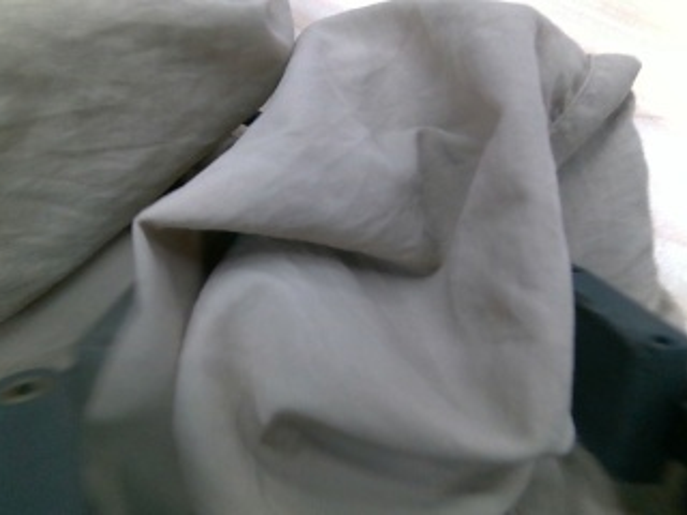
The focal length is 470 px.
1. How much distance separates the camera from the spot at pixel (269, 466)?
74 millimetres
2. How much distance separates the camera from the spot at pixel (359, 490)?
74 millimetres
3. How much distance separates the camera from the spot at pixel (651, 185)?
118 millimetres
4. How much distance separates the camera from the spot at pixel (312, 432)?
73 millimetres
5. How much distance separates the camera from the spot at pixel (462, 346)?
76 millimetres
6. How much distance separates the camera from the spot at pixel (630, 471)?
73 millimetres
